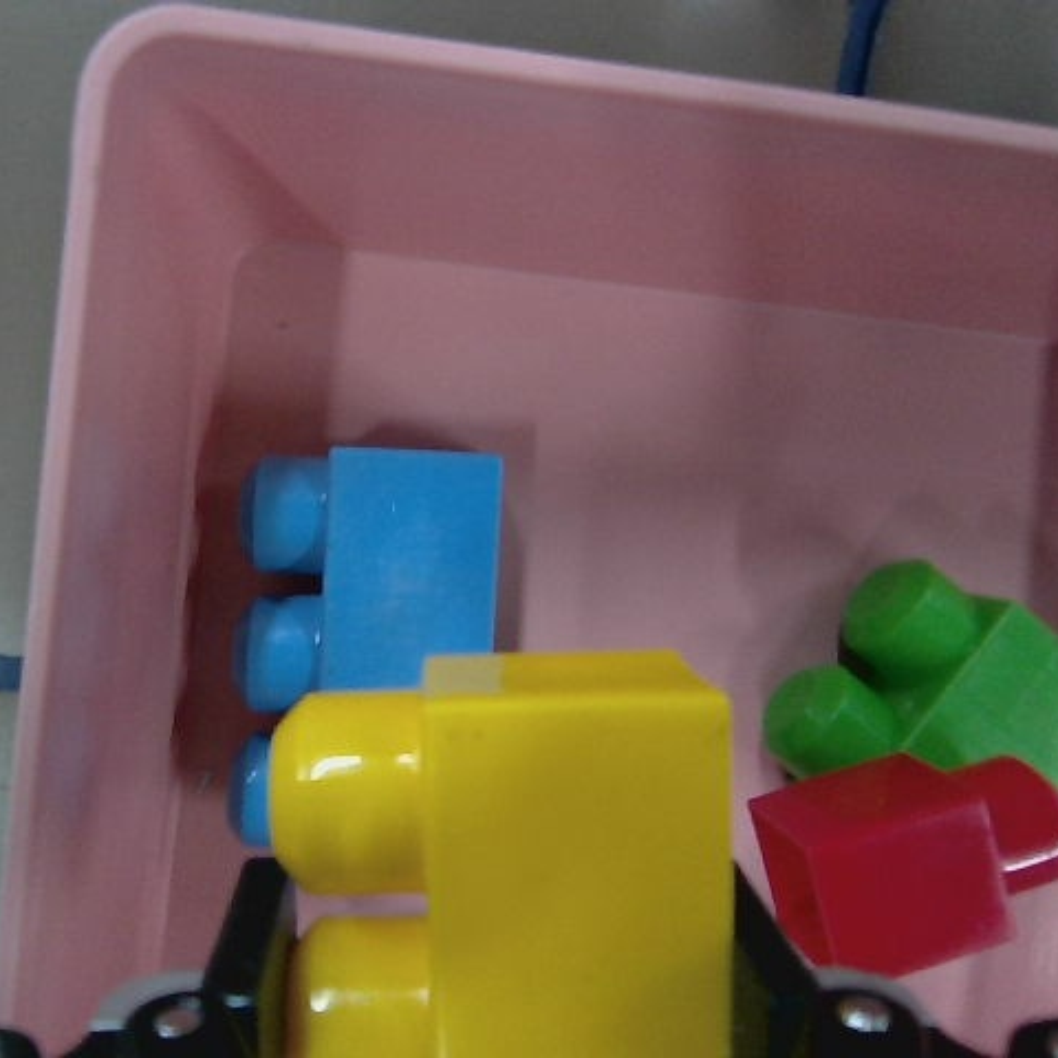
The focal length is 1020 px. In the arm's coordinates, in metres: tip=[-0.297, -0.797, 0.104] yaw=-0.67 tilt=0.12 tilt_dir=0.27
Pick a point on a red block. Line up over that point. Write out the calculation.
Red block: pixel (893, 858)
Going straight down, the gripper lands at: (501, 899)
Offset right in the picture ~ 0.084 m
Offset up in the picture ~ -0.010 m (as if seen from straight overhead; perspective puts the point's pixel above the landing spot)
Picture right, in the arm's axes = (cos(yaw), sin(yaw)) = (cos(-0.67), sin(-0.67)) = (0.784, -0.621)
Picture up, in the arm's axes = (-sin(yaw), cos(yaw)) = (0.621, 0.784)
Move = offset right * picture right + offset up * picture up = 0.084 * (0.784, -0.621) + (-0.010) * (0.621, 0.784) = (0.060, -0.060) m
New position = tip + move = (-0.297, -0.797) + (0.060, -0.060) = (-0.237, -0.857) m
Distance to move = sqrt(0.060**2 + (-0.060)**2) = 0.085 m
Lined up already (within 0.02 m)? 0.085 >= 0.02, so no
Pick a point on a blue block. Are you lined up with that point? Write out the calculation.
Blue block: pixel (395, 527)
Going straight down, the gripper lands at: (501, 899)
Offset right in the picture ~ -0.013 m
Offset up in the picture ~ 0.057 m
Picture right, in the arm's axes = (cos(yaw), sin(yaw)) = (cos(-0.67), sin(-0.67)) = (0.784, -0.621)
Picture up, in the arm's axes = (-sin(yaw), cos(yaw)) = (0.621, 0.784)
Move = offset right * picture right + offset up * picture up = -0.013 * (0.784, -0.621) + 0.057 * (0.621, 0.784) = (0.025, 0.053) m
New position = tip + move = (-0.297, -0.797) + (0.025, 0.053) = (-0.272, -0.744) m
Distance to move = sqrt(0.025**2 + 0.053**2) = 0.059 m
Lined up (within 0.02 m)? 0.059 >= 0.02, so no
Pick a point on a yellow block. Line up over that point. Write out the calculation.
Yellow block: pixel (545, 792)
Going straight down, the gripper lands at: (501, 899)
Offset right in the picture ~ 0.001 m
Offset up in the picture ~ 0.026 m
Picture right, in the arm's axes = (cos(yaw), sin(yaw)) = (cos(-0.67), sin(-0.67)) = (0.784, -0.621)
Picture up, in the arm's axes = (-sin(yaw), cos(yaw)) = (0.621, 0.784)
Move = offset right * picture right + offset up * picture up = 0.001 * (0.784, -0.621) + 0.026 * (0.621, 0.784) = (0.017, 0.020) m
New position = tip + move = (-0.297, -0.797) + (0.017, 0.020) = (-0.280, -0.777) m
Distance to move = sqrt(0.017**2 + 0.020**2) = 0.026 m
Lined up already (within 0.02 m)? 0.026 >= 0.02, so no
